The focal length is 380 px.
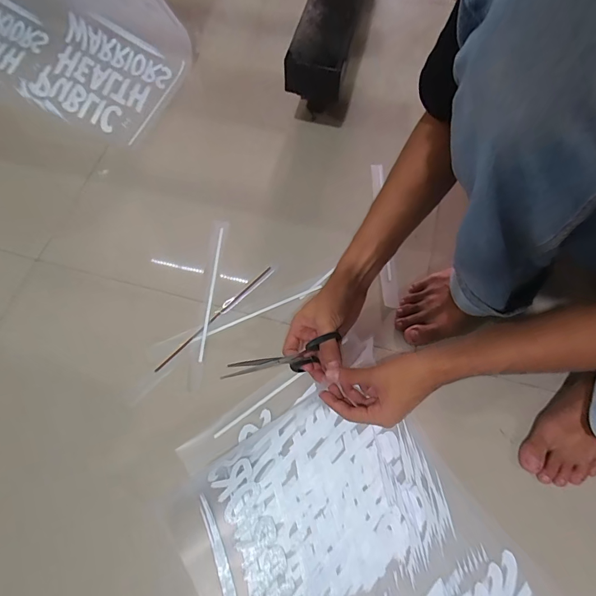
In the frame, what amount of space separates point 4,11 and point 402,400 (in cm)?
115.2

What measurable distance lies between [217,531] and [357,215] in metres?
0.50

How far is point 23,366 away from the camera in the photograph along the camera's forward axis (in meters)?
0.53

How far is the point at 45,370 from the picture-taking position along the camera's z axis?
0.53 meters

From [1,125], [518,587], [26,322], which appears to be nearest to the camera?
[518,587]

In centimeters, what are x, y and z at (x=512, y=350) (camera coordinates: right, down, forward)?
(21.7, 5.3, 37.7)

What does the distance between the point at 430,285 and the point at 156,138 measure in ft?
1.78

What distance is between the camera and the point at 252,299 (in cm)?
59.4

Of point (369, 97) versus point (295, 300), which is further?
point (369, 97)

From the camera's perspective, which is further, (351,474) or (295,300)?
(295,300)

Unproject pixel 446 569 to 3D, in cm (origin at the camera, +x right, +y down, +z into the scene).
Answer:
(17.7, 32.4, 43.8)

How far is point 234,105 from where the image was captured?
753 millimetres

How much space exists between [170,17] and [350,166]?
0.43 meters

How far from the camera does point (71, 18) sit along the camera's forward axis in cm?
83.8

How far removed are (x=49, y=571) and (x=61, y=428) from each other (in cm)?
16.8

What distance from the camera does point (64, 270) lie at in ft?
2.04

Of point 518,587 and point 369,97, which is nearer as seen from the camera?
point 518,587

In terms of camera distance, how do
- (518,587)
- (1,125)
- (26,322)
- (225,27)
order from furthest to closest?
(225,27), (1,125), (26,322), (518,587)

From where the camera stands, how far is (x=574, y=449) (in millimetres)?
480

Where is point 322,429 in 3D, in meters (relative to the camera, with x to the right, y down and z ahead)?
(0.033, 0.177, 0.506)

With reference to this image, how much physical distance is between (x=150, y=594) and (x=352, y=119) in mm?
804

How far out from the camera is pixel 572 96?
203 millimetres

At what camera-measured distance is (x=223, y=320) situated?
1.893ft
